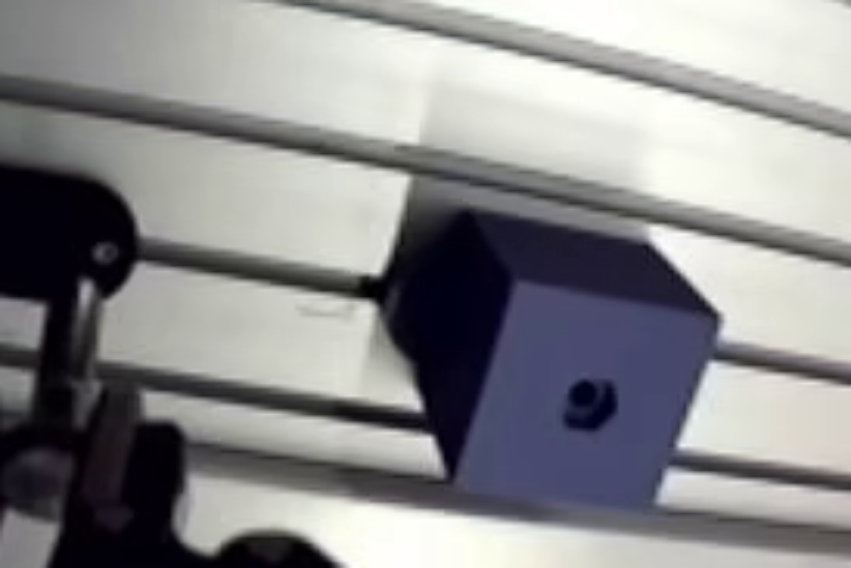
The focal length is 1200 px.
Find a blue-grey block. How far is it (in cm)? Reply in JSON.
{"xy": [557, 330], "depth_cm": 36.3}
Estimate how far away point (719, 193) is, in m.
0.421
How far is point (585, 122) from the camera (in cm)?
40.8
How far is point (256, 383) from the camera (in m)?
0.444
